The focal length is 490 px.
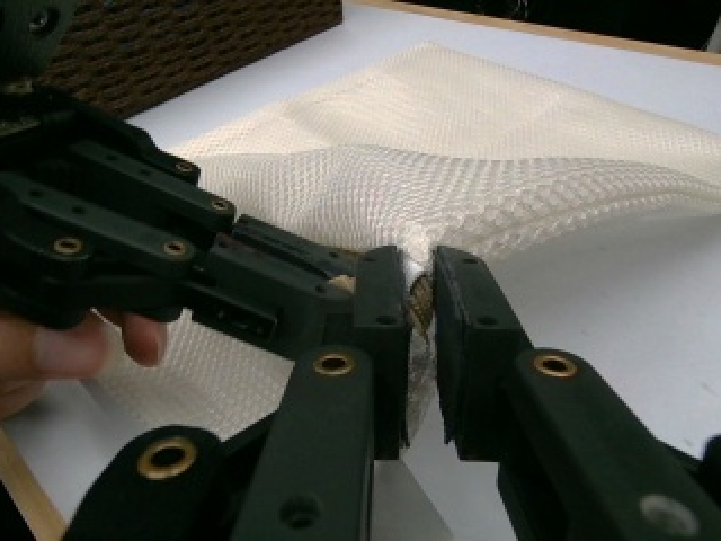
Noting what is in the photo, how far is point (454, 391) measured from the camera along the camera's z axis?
79 millimetres

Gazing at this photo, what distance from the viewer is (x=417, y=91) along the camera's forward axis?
376mm

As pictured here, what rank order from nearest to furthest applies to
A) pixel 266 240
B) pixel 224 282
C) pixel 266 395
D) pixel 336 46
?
pixel 224 282 → pixel 266 240 → pixel 266 395 → pixel 336 46

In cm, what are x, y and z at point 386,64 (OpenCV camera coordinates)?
(2.2, -17.7, 41.8)

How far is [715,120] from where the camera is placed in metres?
0.316

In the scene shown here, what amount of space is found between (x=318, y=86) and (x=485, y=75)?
0.439 feet

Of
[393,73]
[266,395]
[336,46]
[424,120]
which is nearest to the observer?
[266,395]

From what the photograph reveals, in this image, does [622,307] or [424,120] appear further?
[424,120]

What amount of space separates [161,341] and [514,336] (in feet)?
0.403

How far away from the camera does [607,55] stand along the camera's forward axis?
1.347 feet

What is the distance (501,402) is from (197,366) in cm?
16.0

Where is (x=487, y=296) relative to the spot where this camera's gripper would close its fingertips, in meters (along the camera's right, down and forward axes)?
(0.010, -0.002, -0.027)

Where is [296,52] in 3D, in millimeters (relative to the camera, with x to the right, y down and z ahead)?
(-62, -209, 471)

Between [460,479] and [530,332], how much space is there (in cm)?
7.4

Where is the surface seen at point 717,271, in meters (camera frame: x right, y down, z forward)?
(0.168, 0.001, 0.224)

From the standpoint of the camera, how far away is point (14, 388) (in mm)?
163

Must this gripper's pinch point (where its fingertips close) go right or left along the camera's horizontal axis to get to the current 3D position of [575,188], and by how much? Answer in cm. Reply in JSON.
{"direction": "right", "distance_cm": 5.3}

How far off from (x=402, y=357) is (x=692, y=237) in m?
0.231

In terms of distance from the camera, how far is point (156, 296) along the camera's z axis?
125mm

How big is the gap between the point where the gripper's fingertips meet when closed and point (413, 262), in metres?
0.008

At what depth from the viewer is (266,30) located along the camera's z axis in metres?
0.456

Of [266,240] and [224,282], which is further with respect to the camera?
[266,240]

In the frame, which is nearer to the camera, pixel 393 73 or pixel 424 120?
pixel 424 120

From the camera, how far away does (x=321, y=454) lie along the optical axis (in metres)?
0.054

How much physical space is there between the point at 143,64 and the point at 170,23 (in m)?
0.039

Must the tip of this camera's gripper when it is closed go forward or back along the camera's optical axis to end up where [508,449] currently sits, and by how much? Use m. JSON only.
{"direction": "back", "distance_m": 0.038}

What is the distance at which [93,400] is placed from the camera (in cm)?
20.3
